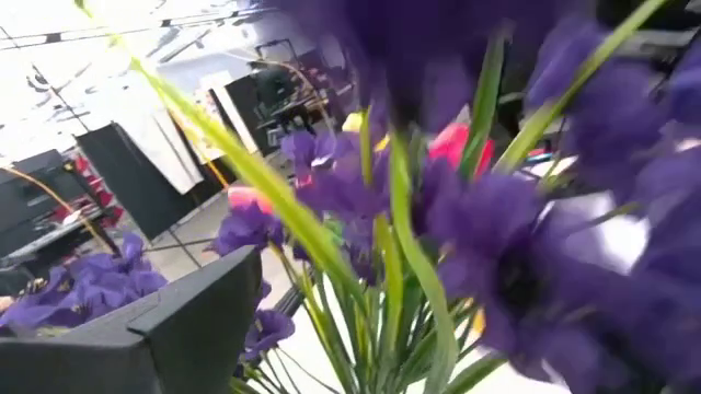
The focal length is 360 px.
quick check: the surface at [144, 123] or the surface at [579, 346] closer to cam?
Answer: The surface at [579, 346]
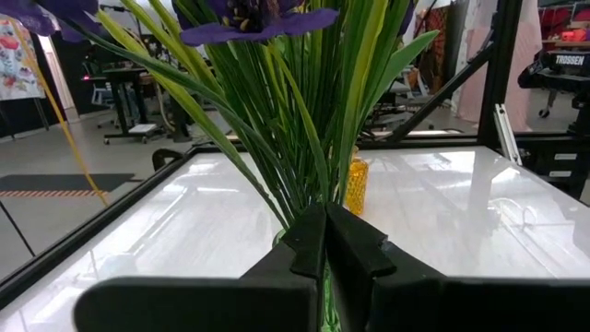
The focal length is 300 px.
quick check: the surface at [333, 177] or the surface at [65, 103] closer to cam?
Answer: The surface at [333, 177]
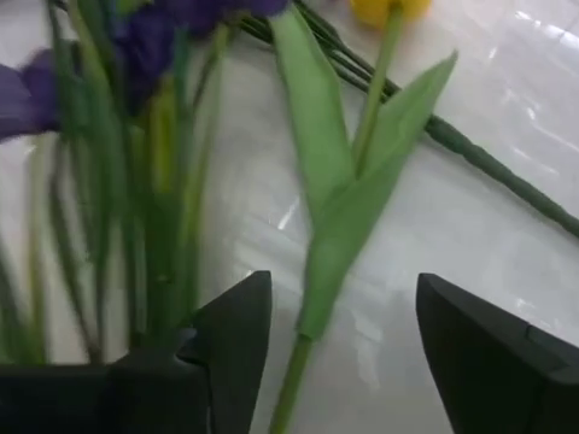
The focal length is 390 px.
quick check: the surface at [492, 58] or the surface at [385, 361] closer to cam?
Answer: The surface at [385, 361]
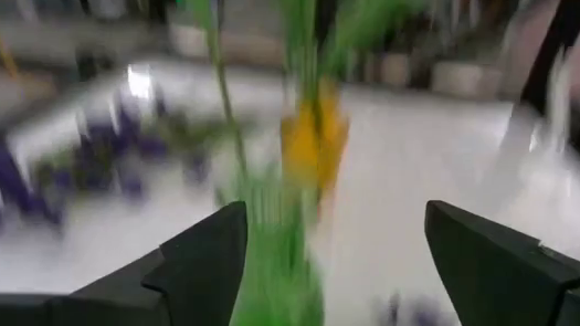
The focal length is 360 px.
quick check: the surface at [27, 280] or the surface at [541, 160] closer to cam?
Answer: The surface at [27, 280]
